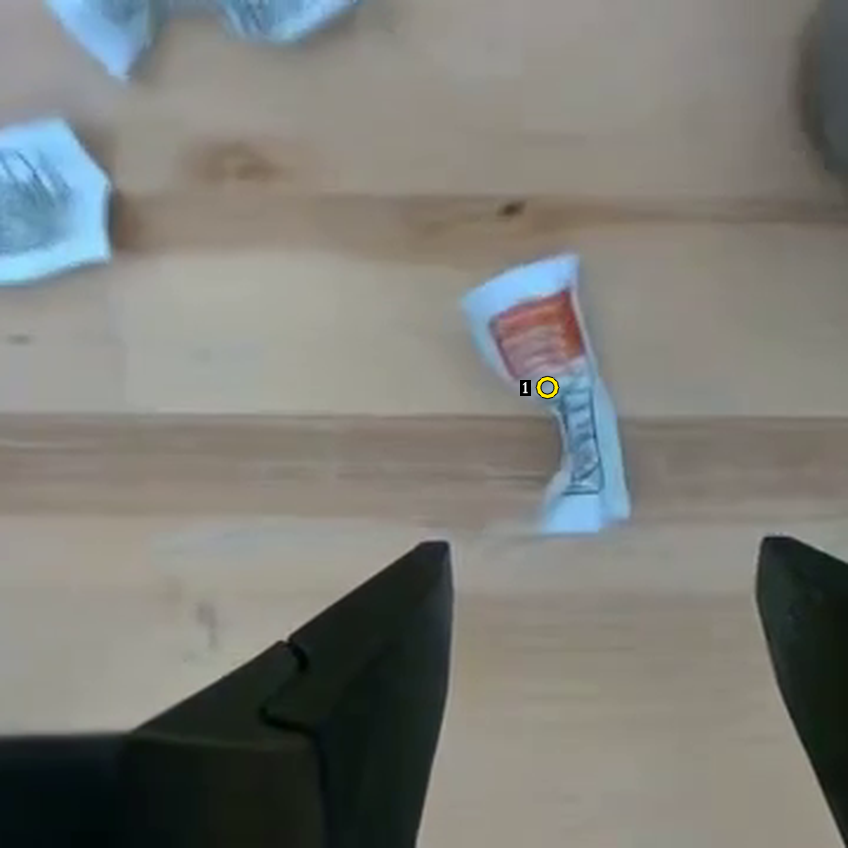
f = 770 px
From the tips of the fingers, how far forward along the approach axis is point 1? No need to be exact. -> Roughly 6 cm
